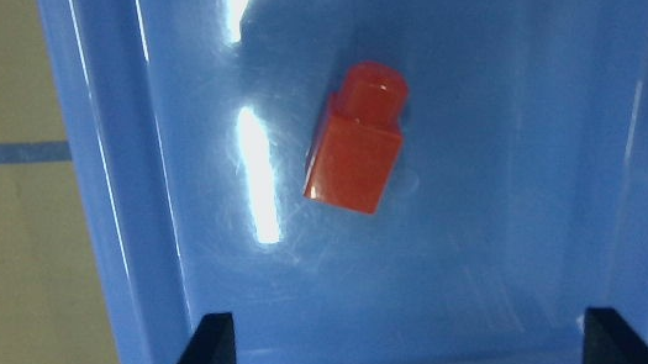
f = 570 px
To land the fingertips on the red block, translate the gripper 1 cm to the left, 4 cm up and 6 cm forward.
